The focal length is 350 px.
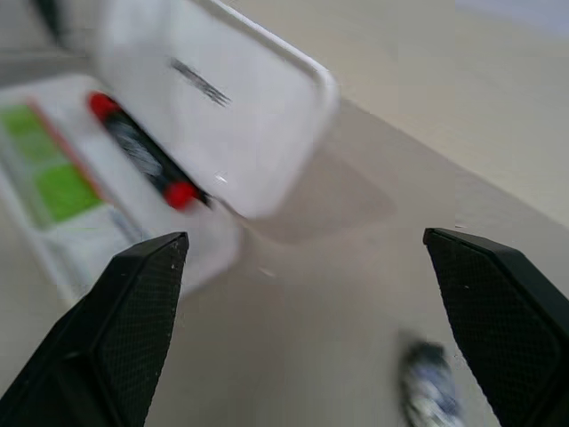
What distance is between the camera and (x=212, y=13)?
8.09 inches

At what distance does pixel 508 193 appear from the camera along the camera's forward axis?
25.7 centimetres

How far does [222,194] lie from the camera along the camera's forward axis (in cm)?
22.0

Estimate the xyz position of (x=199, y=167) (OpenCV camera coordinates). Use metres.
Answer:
(-0.052, -0.029, 0.229)

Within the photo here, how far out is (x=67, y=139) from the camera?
0.810ft

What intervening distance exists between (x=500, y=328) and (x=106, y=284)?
0.077m

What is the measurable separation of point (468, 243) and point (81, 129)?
0.874ft

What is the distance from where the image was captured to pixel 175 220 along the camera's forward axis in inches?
8.30

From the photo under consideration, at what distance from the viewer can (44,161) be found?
230mm

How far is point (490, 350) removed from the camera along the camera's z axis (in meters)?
0.070

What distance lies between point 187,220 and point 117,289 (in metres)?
0.149

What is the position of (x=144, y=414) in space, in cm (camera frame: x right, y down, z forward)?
(-2.7, 4.0, 6.9)

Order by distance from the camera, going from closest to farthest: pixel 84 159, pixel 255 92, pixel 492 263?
pixel 492 263 → pixel 255 92 → pixel 84 159

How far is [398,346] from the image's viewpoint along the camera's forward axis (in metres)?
0.164

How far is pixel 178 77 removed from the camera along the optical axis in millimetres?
228

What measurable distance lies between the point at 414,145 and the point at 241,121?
160 mm

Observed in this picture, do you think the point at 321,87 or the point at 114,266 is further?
the point at 321,87

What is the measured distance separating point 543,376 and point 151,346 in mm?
73

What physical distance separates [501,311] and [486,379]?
0.016m

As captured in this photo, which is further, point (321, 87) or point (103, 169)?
point (103, 169)

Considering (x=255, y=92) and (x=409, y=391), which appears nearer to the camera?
(x=409, y=391)

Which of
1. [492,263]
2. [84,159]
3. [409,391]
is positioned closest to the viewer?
[492,263]

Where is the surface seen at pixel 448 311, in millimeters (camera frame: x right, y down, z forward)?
(43, 25, 88)
